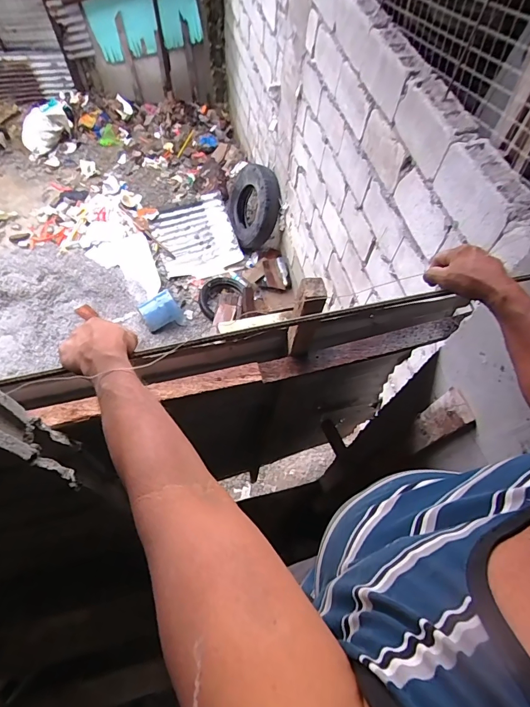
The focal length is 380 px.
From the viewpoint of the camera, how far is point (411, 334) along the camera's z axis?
3.071 feet

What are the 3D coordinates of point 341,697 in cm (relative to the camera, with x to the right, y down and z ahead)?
(3.5, 15.9, 17.0)

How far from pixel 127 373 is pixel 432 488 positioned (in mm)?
338

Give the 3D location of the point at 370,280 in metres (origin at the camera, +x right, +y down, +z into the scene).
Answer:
(0.574, -0.395, 2.150)

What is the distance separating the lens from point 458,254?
0.586 meters

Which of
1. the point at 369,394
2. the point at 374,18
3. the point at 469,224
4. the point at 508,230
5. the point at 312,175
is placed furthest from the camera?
the point at 312,175

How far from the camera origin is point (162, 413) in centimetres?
37.2

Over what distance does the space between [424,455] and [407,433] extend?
70mm

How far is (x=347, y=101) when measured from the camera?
2104mm

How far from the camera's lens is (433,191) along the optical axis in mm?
1568

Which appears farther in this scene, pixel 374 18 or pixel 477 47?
pixel 374 18

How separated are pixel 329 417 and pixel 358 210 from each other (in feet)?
3.926

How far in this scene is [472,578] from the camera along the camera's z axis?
21.5 cm

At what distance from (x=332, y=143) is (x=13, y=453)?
7.842 feet

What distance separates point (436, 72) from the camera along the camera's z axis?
162.8 centimetres

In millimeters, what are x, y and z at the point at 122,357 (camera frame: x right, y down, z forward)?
(-166, 6, 437)

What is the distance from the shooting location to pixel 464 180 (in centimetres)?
140.1

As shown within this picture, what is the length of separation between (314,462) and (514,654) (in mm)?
2490

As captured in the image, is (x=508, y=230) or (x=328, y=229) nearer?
(x=508, y=230)

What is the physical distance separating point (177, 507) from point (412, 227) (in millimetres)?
1762

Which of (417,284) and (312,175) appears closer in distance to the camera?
(417,284)

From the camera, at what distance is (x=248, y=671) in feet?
0.590

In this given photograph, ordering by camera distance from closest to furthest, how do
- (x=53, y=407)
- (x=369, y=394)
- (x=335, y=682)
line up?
(x=335, y=682) → (x=53, y=407) → (x=369, y=394)
